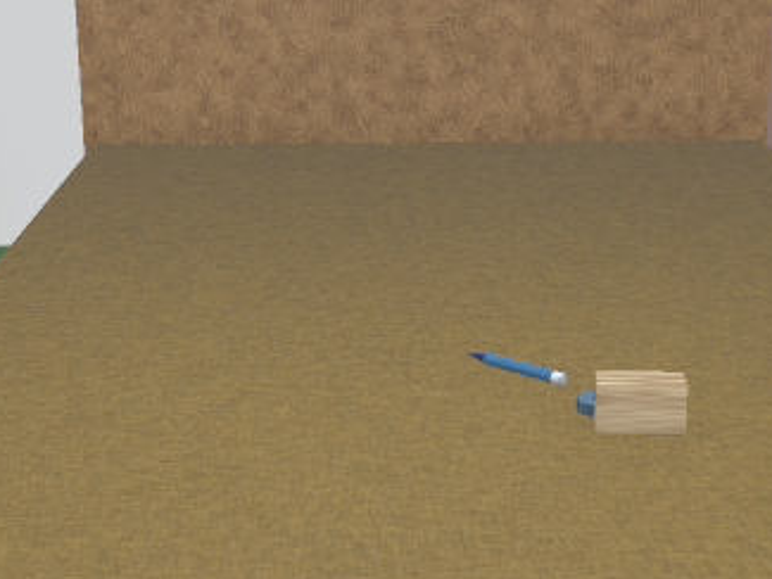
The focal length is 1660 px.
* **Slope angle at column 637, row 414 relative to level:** 90 degrees
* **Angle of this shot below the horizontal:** 13 degrees
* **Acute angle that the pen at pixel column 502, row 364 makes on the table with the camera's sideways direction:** 48 degrees
